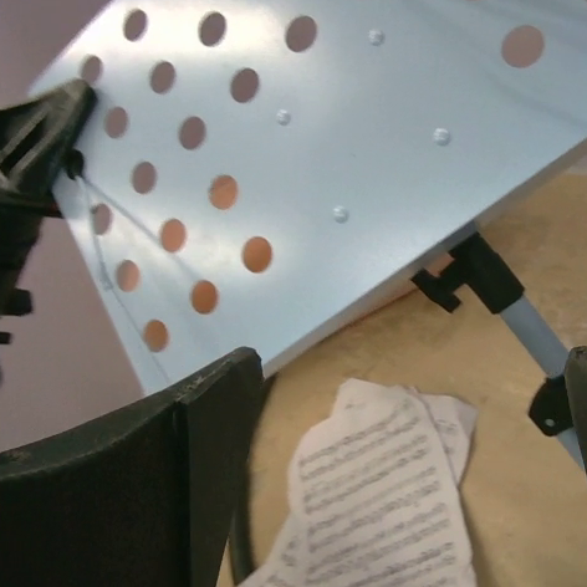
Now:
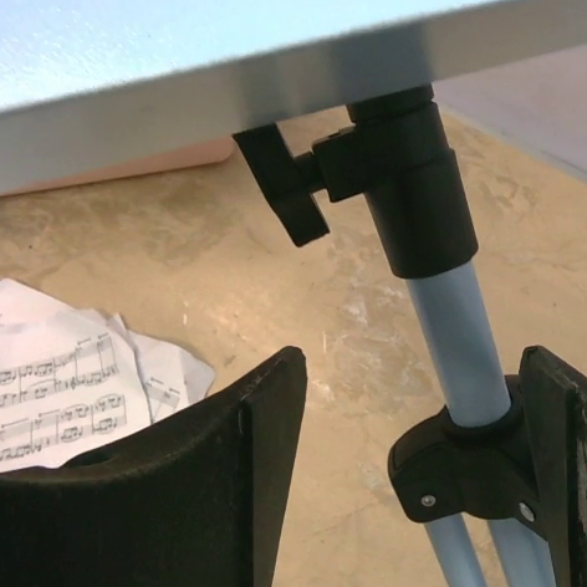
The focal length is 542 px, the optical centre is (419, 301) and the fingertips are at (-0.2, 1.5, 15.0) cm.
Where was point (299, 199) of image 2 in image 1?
[442, 296]
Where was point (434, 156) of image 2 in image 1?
[484, 262]
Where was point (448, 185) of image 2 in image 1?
[496, 271]
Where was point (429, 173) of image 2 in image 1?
[484, 270]
